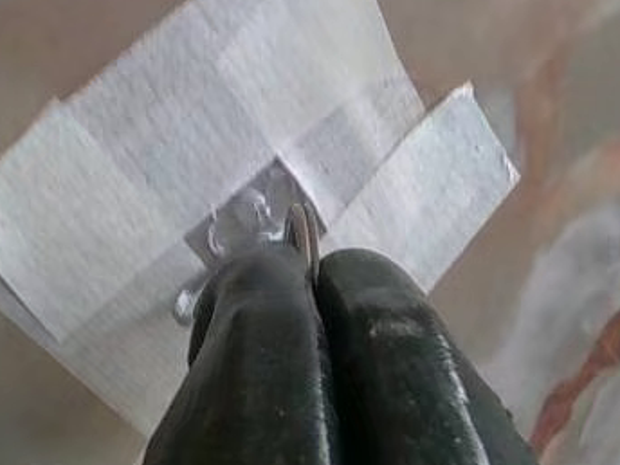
**distance camera the spot at column 45, row 235**
Roughly 129 millimeters

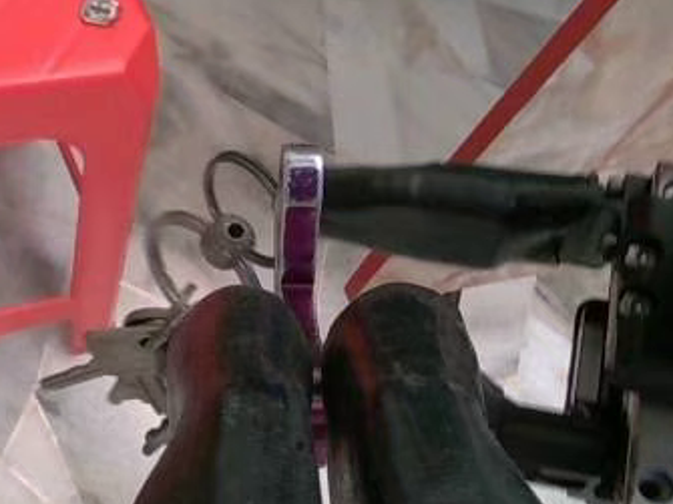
**distance camera the purple carabiner @ column 298, row 231**
Roughly 116 millimeters

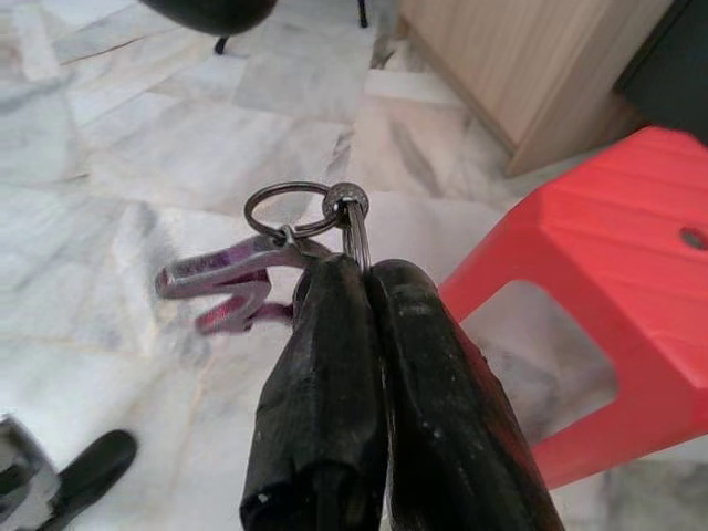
**distance camera the spot at column 143, row 45**
Roughly 1214 millimeters

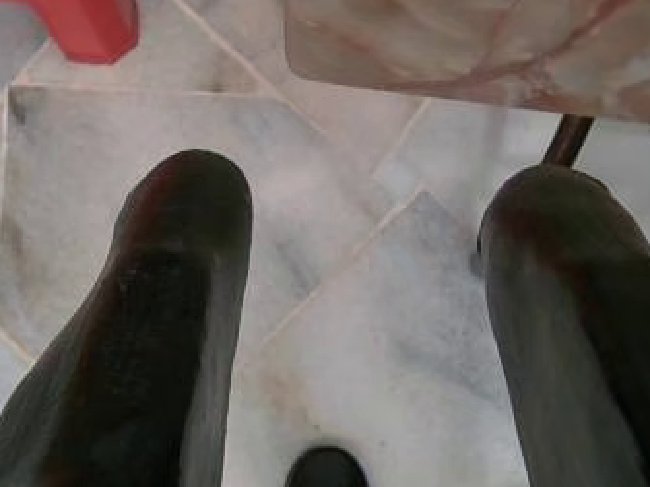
**distance camera the spot at column 369, row 86**
Roughly 459 millimeters

